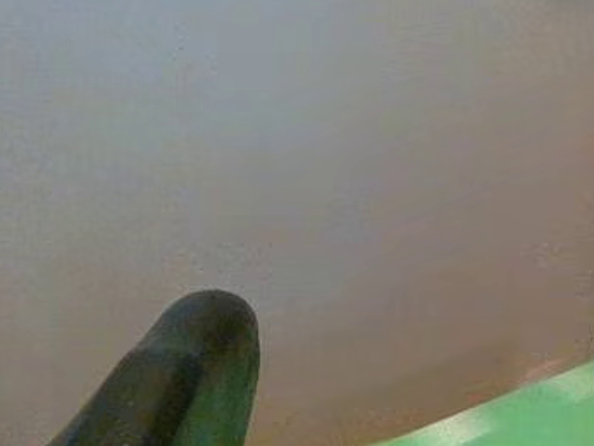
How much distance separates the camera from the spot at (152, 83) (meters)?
0.70 meters
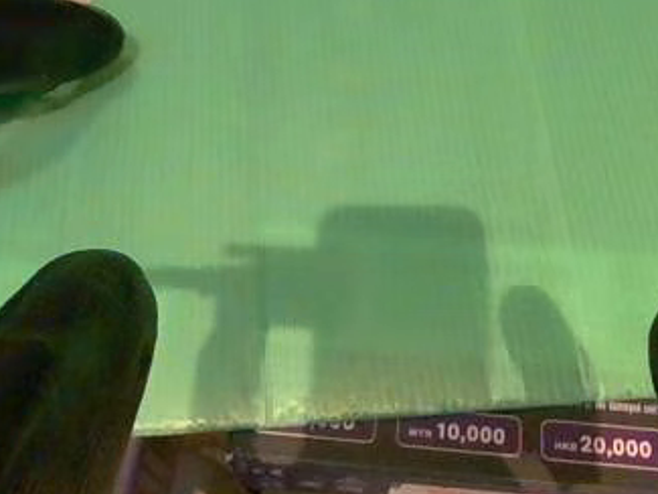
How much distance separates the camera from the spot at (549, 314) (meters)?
0.23 meters
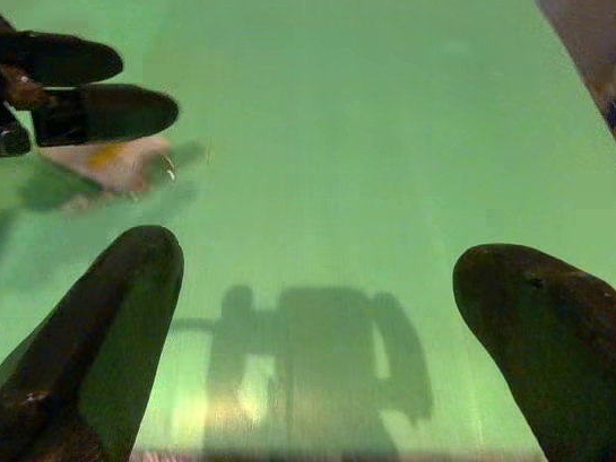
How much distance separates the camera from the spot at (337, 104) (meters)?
0.34 meters
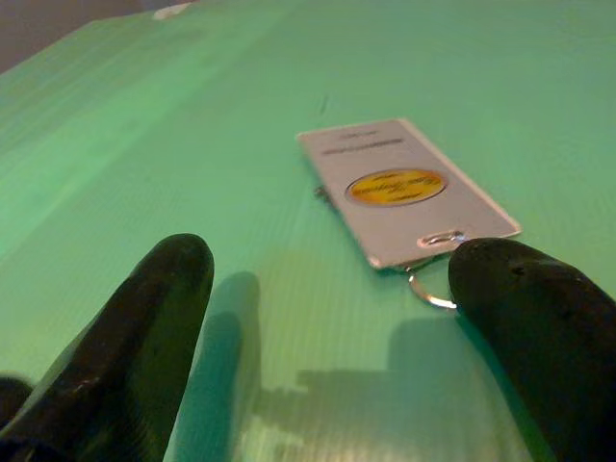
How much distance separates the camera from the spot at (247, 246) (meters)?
0.13 meters
